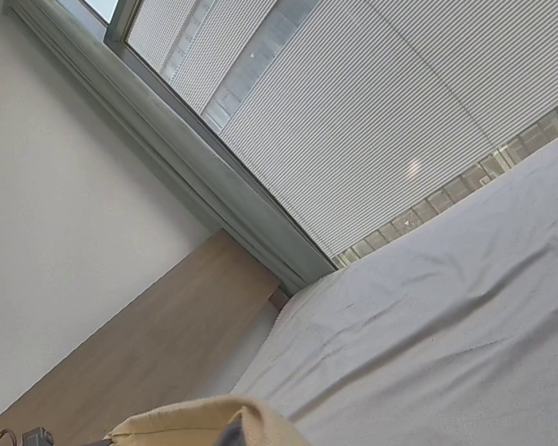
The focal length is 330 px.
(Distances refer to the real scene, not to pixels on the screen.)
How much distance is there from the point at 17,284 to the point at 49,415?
1.575ft

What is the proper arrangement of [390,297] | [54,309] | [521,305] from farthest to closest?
1. [54,309]
2. [390,297]
3. [521,305]

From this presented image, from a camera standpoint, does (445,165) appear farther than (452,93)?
Yes

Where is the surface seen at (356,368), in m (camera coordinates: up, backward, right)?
(-0.313, -0.679, 0.171)

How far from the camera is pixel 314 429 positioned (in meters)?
0.600

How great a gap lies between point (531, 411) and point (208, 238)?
53.90 inches

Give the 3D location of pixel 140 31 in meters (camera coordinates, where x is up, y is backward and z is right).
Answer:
(1.004, -1.513, -0.700)

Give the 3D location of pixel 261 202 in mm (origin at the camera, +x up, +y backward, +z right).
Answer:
(90, -1455, -78)

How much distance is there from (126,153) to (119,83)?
35.3 centimetres

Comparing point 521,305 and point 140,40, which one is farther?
point 140,40

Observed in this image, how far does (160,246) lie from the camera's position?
142.5cm

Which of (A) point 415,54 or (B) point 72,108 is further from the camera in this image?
(B) point 72,108

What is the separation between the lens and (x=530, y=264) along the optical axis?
20.84 inches

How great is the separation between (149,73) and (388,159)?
4.046 ft

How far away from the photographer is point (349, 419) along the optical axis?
0.556 m

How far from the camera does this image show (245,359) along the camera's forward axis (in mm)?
1333

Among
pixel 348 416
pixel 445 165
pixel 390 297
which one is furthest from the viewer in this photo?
pixel 445 165

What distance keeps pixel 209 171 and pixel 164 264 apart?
454 mm

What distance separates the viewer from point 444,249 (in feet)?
2.778

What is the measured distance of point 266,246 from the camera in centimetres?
150.4

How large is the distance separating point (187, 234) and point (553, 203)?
1.407m

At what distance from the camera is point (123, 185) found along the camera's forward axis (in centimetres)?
148.3

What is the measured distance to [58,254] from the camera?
1.125 meters
